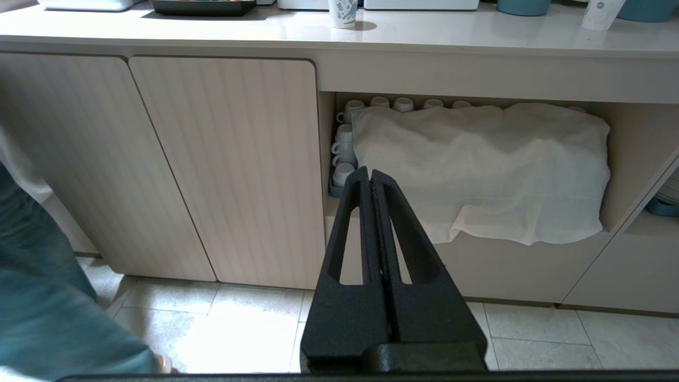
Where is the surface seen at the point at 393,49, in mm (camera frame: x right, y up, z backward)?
(104, 283, -674)

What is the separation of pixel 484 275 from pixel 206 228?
0.90 metres

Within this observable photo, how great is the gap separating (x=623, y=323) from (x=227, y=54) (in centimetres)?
148.3

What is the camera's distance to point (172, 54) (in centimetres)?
72.5

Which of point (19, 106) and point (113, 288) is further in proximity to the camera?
point (113, 288)

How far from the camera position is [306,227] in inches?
40.29

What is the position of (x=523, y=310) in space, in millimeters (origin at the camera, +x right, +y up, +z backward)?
(647, -411, -1212)

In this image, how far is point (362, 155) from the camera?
3.251 feet

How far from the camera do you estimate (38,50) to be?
2.454ft

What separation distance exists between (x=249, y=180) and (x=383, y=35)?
1.607 feet

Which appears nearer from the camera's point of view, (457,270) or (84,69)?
(84,69)

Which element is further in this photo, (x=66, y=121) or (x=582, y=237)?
(x=582, y=237)

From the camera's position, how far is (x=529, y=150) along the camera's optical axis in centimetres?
91.6

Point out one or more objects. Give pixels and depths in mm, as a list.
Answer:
- cloth-draped mugs (477, 169): 951 mm

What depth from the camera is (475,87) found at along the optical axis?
2.341 feet

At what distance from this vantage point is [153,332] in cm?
115.0

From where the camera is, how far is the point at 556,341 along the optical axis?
1136mm

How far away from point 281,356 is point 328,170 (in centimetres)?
61.2
